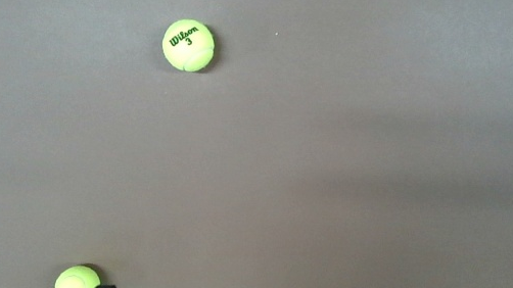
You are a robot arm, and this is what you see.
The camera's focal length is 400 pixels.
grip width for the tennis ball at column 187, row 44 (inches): 2.7
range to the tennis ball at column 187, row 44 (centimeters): 51.6
